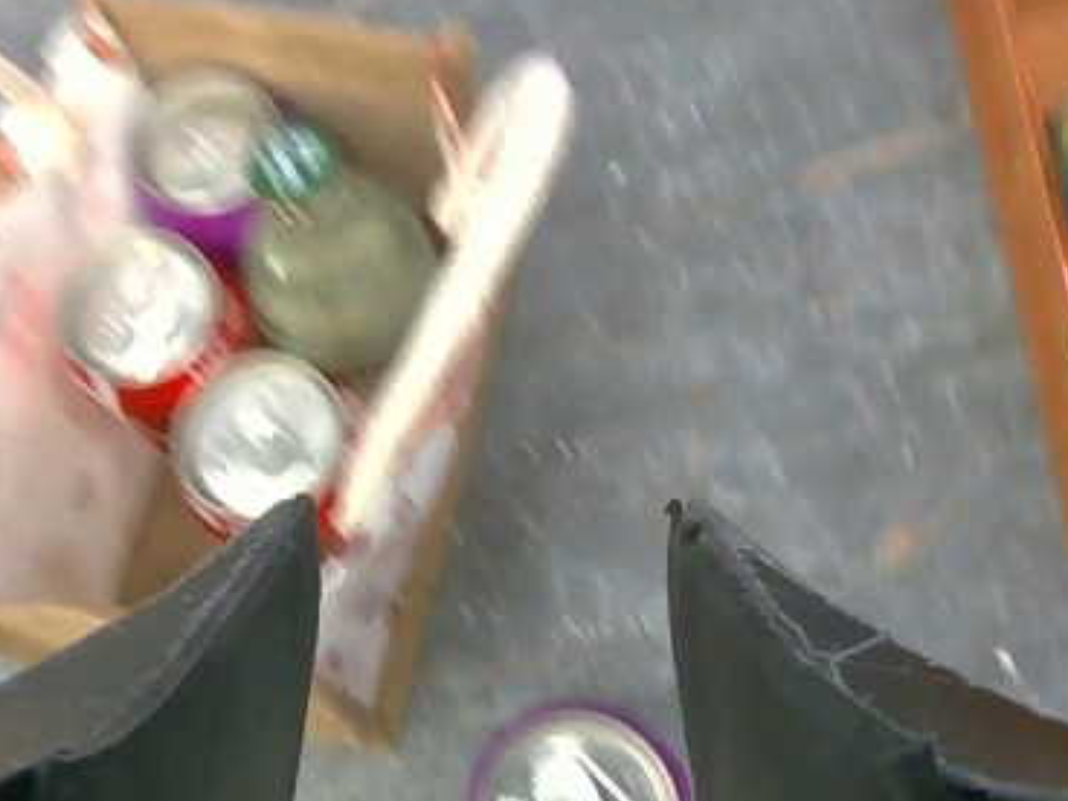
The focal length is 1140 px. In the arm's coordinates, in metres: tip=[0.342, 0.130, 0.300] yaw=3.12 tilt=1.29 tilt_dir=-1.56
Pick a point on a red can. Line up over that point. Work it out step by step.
Red can: pixel (152, 320)
Where the gripper would land: (560, 723)
Offset right in the image ~ -0.130 m
Offset up in the image ~ 0.128 m
Image right, in the arm's axes = (cos(yaw), sin(yaw)) = (cos(3.12), sin(3.12)) = (-1.000, 0.022)
Image up, in the arm's axes = (-sin(yaw), cos(yaw)) = (-0.022, -1.000)
Move = offset right * image right + offset up * image up = -0.130 * (-1.000, 0.022) + 0.128 * (-0.022, -1.000) = (0.127, -0.131) m
Target = tip + move = (0.342, 0.130) + (0.127, -0.131) = (0.469, -0.001) m
Distance to move = sqrt(0.127**2 + (-0.131)**2) = 0.182 m
Lined up before moving (within 0.02 m)? 0.182 >= 0.02, so no
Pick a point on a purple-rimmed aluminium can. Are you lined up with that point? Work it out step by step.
Purple-rimmed aluminium can: pixel (578, 799)
Where the gripper would land: (560, 723)
Offset right in the image ~ 0.005 m
Offset up in the image ~ -0.020 m
Image right, in the arm's axes = (cos(yaw), sin(yaw)) = (cos(3.12), sin(3.12)) = (-1.000, 0.022)
Image up, in the arm's axes = (-sin(yaw), cos(yaw)) = (-0.022, -1.000)
Move = offset right * image right + offset up * image up = 0.005 * (-1.000, 0.022) + (-0.020) * (-0.022, -1.000) = (-0.005, 0.020) m
Target = tip + move = (0.342, 0.130) + (-0.005, 0.020) = (0.337, 0.150) m
Distance to move = sqrt((-0.005)**2 + 0.020**2) = 0.021 m
Lined up (within 0.02 m)? 0.021 >= 0.02, so no
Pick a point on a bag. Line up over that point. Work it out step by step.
Bag: pixel (24, 515)
Where the gripper would land: (560, 723)
Offset right in the image ~ -0.186 m
Offset up in the image ~ 0.076 m
Image right, in the arm's axes = (cos(yaw), sin(yaw)) = (cos(3.12), sin(3.12)) = (-1.000, 0.022)
Image up, in the arm's axes = (-sin(yaw), cos(yaw)) = (-0.022, -1.000)
Move = offset right * image right + offset up * image up = -0.186 * (-1.000, 0.022) + 0.076 * (-0.022, -1.000) = (0.184, -0.080) m
Target = tip + move = (0.342, 0.130) + (0.184, -0.080) = (0.526, 0.050) m
Distance to move = sqrt(0.184**2 + (-0.080)**2) = 0.201 m
Lined up before moving (within 0.02 m)? 0.201 >= 0.02, so no
